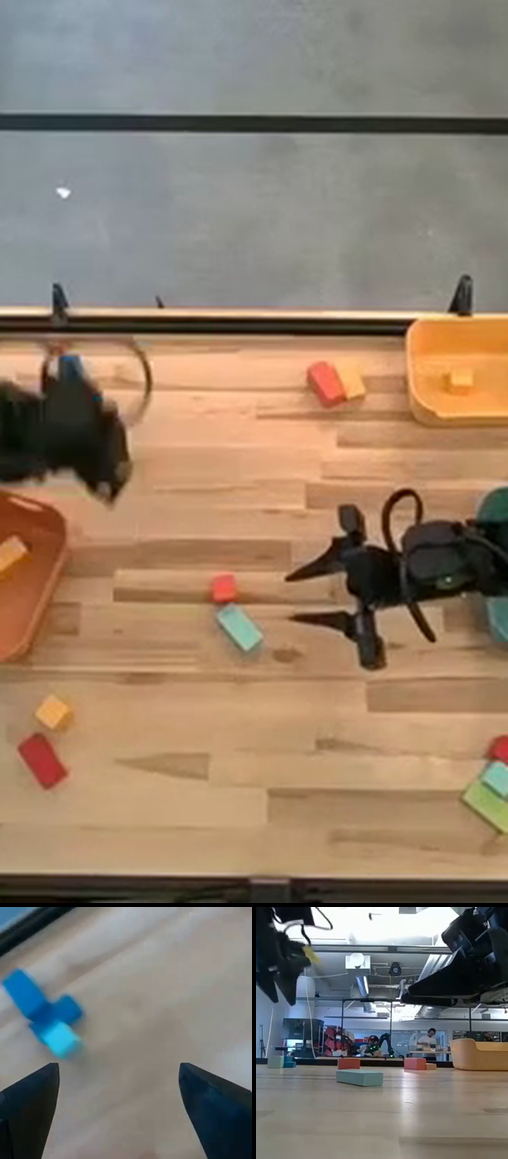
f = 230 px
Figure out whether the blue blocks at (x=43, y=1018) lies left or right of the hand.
For the blue blocks at (x=43, y=1018), it's left.
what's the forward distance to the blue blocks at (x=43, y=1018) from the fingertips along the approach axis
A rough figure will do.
About 0.16 m, forward only.
